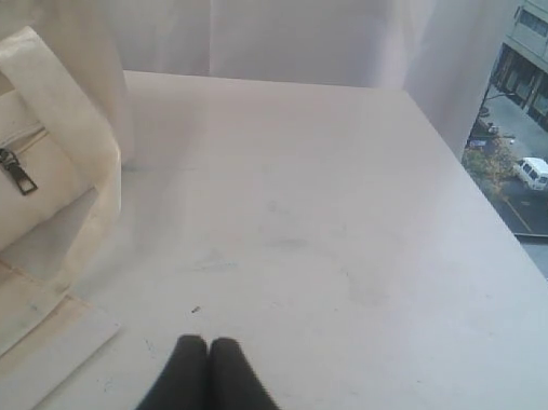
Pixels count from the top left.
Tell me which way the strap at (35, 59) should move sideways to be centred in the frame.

right

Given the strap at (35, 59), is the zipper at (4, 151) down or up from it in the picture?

down

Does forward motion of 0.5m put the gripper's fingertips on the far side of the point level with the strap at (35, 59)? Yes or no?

yes

